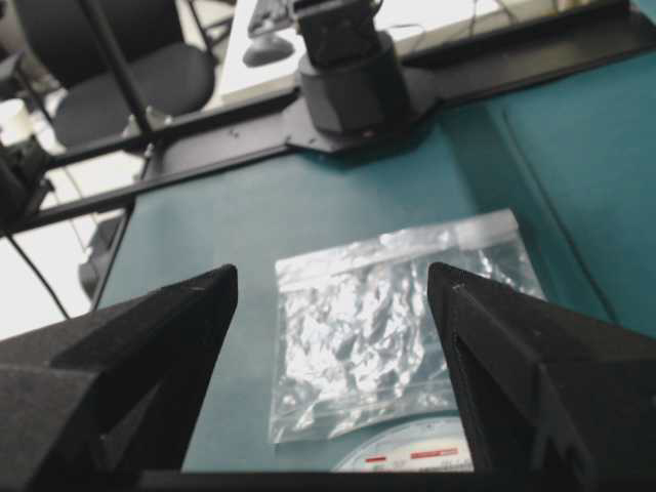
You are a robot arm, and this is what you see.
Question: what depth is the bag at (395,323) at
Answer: About 20.7in

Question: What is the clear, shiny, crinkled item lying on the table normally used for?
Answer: It is normally used for holding and storing small items.

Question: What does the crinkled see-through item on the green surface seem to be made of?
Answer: Clear thin plastic

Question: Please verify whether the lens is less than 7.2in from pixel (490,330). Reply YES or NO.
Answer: YES

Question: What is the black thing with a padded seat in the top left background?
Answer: It is an office chair.

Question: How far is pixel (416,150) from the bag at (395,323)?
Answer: About 10.1in

